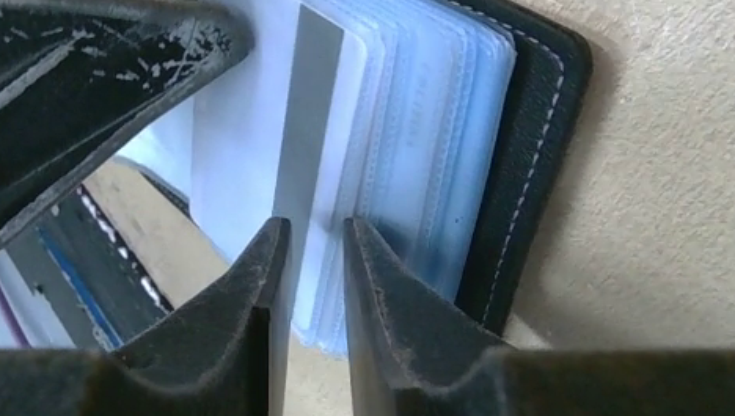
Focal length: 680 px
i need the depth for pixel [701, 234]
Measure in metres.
The camera is 0.111 m from pixel [701, 234].
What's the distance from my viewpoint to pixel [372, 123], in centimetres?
Roughly 13.3 cm.
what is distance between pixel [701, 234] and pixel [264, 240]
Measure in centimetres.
About 7.2 cm.
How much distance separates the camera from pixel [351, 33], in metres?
0.125 m from the camera.
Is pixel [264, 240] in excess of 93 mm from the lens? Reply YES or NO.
YES
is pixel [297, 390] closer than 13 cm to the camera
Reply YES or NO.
NO
